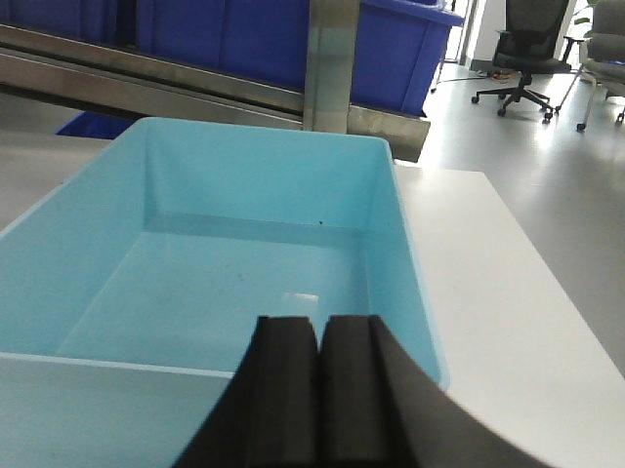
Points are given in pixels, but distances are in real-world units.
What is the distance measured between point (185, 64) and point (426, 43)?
361 mm

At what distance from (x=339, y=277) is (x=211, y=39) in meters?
0.468

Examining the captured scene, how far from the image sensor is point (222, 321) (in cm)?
38.7

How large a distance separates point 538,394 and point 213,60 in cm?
62.8

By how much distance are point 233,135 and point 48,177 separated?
0.793 feet

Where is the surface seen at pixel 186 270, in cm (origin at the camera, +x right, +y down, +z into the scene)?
(-11.5, 4.8, 44.1)

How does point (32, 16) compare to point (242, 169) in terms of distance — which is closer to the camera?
point (242, 169)

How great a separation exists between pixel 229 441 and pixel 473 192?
2.071ft

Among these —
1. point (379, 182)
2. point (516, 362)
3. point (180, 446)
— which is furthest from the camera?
point (379, 182)

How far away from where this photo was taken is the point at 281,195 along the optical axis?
0.514 m

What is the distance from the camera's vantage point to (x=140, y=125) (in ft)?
1.555

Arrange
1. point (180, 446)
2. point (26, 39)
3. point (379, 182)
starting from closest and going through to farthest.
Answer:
point (180, 446), point (379, 182), point (26, 39)

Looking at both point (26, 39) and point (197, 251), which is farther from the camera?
point (26, 39)

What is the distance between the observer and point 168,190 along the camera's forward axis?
20.34 inches

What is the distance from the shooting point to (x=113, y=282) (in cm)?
41.6

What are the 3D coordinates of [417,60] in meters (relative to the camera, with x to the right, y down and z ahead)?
(0.158, -0.236, 0.725)

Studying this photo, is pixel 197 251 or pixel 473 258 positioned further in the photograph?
pixel 473 258

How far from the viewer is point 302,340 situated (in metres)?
0.097

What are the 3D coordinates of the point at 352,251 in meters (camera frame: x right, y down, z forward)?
(0.041, 0.034, 0.491)

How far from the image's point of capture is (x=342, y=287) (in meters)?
0.440

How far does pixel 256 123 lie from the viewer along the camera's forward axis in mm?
723

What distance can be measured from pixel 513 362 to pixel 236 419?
35.8cm

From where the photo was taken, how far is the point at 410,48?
0.718m
